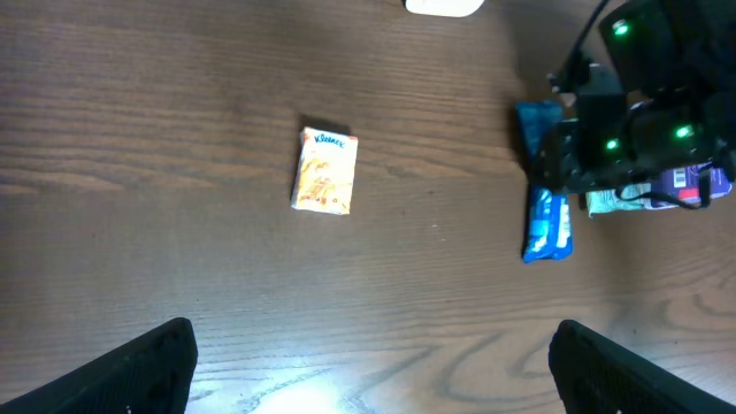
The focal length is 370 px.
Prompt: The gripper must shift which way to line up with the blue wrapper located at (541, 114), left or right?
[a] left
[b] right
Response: b

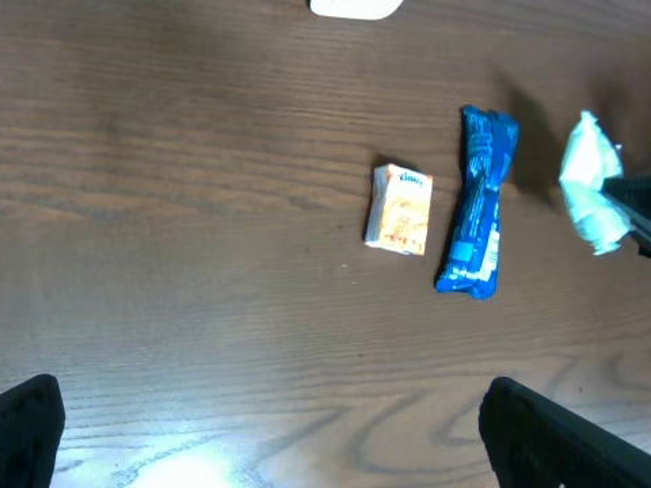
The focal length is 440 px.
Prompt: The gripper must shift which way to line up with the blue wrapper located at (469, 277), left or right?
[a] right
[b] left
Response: a

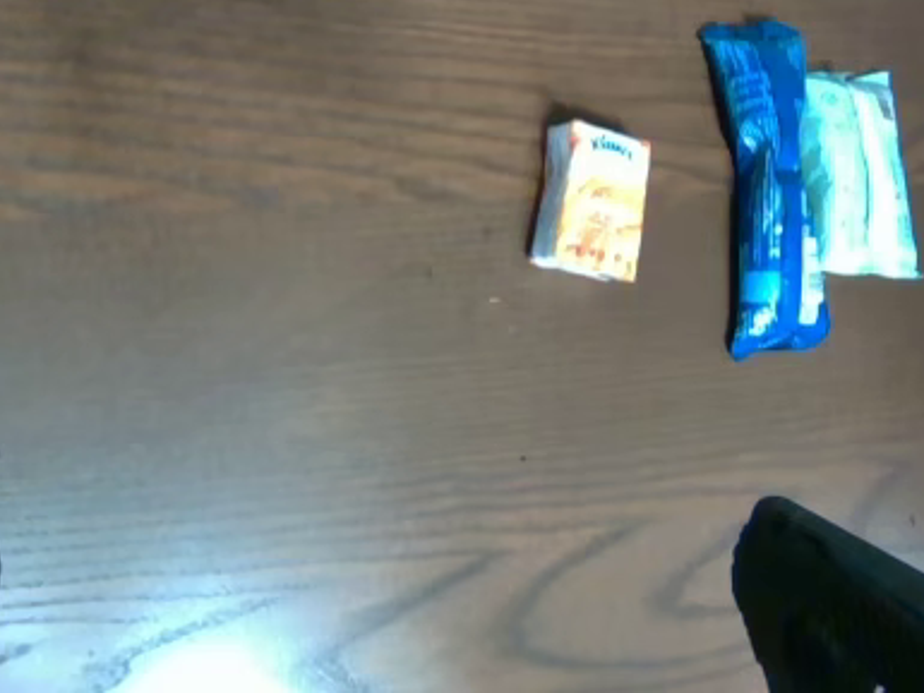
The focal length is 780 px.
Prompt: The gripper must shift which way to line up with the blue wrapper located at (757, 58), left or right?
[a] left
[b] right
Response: b

